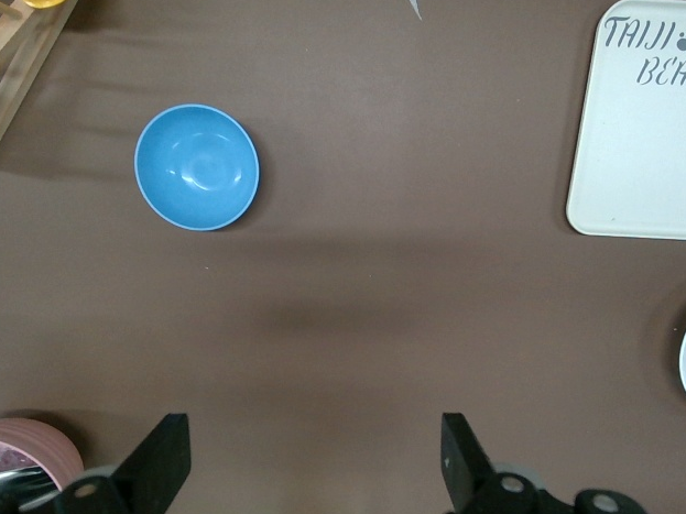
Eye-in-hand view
Input: What's the camera's distance to the spot at (251, 50) in cm?
Output: I'd say 48.1 centimeters.
Input: Please report the distance between the lens and the spot at (524, 298). [cm]
Output: Around 54.9 centimeters.
Input: From this vantage point, how far off is the spot at (343, 419) in cm?
Output: It's roughly 58.4 centimeters from the lens.
Input: quick q: the spot at (89, 186) under 20 centimeters from the cam?
Output: no
Input: Looking at this photo, what's the depth of the spot at (433, 168) in cm?
Output: 51.2 centimeters or so.
Input: Could you estimate how far the spot at (643, 251) is from the camera in cm?
Output: That's 53.7 centimeters.
Input: What's the straight distance from the spot at (643, 251) over to the spot at (343, 419) in cm?
Output: roughly 45.0 centimeters
